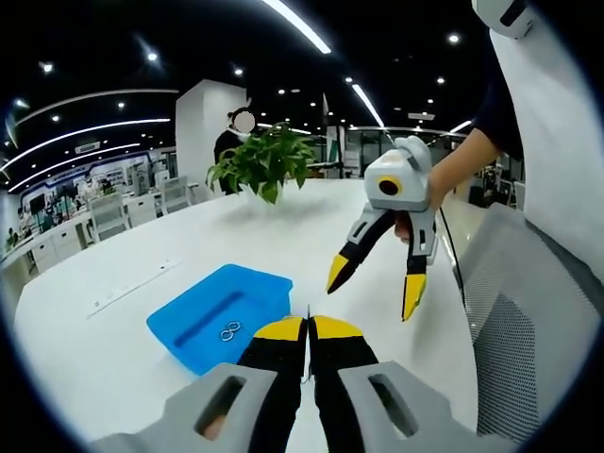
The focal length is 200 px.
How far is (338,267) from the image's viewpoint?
240mm

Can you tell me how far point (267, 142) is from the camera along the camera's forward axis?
2.210ft

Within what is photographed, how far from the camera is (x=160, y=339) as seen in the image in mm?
142

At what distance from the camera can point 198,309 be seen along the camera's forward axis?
0.773 ft

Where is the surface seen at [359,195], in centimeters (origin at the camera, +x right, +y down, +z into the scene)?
(28.8, -17.0, 105.0)

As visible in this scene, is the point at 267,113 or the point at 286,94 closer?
the point at 286,94

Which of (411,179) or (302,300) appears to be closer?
(411,179)

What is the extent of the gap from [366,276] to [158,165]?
6.127 meters

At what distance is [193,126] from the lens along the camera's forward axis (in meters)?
2.791

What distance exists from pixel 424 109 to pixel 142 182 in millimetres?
6737

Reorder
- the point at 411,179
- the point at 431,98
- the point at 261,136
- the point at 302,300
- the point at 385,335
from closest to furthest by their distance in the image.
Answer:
the point at 411,179 → the point at 385,335 → the point at 302,300 → the point at 261,136 → the point at 431,98

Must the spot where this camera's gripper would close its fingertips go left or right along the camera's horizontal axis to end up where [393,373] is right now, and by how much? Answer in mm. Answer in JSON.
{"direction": "right", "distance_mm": 26}

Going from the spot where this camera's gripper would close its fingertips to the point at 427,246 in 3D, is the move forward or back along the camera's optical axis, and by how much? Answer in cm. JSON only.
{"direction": "forward", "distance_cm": 7.1}

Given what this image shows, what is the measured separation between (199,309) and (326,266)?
245 millimetres

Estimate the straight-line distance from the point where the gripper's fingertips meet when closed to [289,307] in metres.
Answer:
0.154

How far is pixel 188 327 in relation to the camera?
21.4 centimetres

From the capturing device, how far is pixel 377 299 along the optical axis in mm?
280

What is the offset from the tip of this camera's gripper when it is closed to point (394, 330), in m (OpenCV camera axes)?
(0.112, 0.076, 0.099)

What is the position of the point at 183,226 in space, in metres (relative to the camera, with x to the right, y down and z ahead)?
(-0.478, 0.000, 0.671)

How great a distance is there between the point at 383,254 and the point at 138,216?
264.0 centimetres

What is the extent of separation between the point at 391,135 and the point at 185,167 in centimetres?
539.4

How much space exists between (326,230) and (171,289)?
429 mm

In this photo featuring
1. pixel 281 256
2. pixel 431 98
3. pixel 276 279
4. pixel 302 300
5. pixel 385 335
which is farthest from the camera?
pixel 431 98

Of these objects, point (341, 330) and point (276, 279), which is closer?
point (341, 330)

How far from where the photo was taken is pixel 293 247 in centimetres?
47.5

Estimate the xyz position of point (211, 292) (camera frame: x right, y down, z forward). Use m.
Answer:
(-0.141, 0.097, 0.262)

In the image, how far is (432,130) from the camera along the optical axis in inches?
184.44
